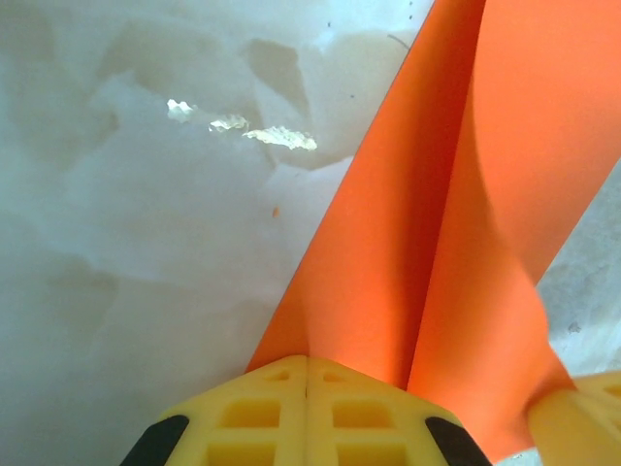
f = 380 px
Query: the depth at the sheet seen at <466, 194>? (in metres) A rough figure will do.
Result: Around 0.09 m
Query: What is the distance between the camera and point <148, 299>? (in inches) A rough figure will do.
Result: Around 3 in
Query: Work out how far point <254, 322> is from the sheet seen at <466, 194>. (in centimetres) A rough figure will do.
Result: Around 6 cm
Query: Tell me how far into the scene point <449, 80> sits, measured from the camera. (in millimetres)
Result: Around 82 mm
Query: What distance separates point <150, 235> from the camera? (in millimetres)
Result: Around 64 mm
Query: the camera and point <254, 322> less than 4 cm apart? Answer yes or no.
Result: No
